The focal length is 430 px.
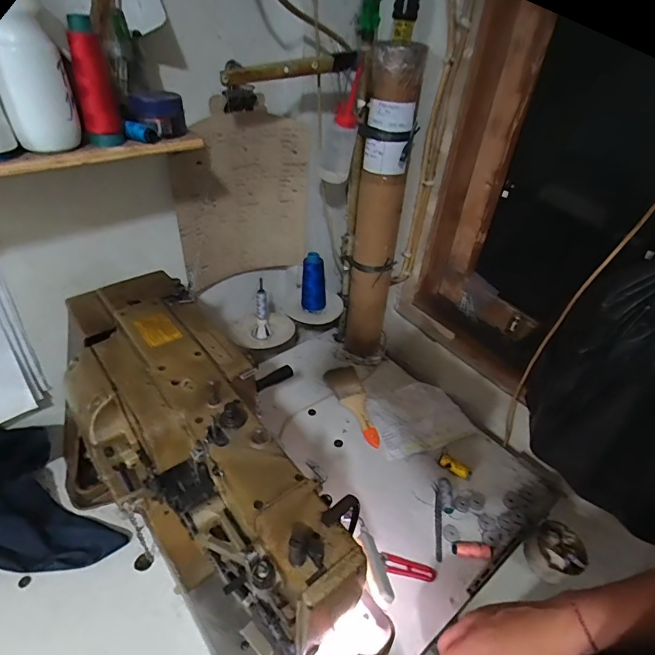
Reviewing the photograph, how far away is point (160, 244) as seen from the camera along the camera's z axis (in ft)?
2.321

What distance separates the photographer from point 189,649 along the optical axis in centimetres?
55.1

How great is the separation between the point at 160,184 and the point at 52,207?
0.499 feet

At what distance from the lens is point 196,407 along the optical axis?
0.444 metres

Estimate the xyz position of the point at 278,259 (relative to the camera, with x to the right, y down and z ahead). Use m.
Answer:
(-0.098, -0.135, 0.850)

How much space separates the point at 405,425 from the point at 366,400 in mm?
93

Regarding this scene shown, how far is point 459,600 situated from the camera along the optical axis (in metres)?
0.616

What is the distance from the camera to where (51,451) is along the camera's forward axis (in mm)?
736

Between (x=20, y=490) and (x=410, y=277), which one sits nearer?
(x=20, y=490)

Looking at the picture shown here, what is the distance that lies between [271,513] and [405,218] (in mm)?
656

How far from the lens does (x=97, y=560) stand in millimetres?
613

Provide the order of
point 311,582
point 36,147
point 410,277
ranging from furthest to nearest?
point 410,277 > point 36,147 > point 311,582

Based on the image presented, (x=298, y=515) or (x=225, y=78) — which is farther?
(x=225, y=78)

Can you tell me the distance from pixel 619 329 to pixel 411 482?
1.361ft

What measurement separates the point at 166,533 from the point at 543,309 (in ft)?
3.688

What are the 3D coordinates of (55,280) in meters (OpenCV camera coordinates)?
(-0.424, -0.073, 0.666)

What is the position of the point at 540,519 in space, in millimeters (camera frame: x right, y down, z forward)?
(363, 327, 728)

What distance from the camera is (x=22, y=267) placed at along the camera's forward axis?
2.033 ft

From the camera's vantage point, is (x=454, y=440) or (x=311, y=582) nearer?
(x=311, y=582)

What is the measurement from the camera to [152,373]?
47.7 cm

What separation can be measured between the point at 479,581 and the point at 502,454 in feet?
0.808

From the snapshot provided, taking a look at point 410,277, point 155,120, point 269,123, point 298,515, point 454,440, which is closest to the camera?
point 298,515

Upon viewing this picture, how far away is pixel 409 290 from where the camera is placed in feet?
3.016
